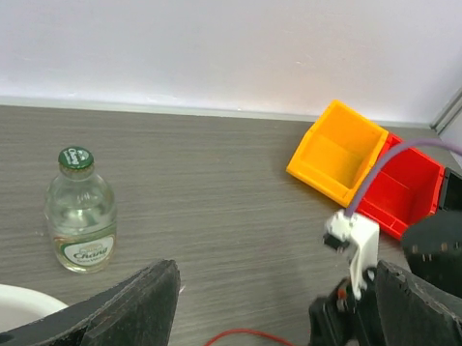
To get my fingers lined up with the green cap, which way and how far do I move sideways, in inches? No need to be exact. 7 left
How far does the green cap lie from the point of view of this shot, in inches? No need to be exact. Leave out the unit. 13
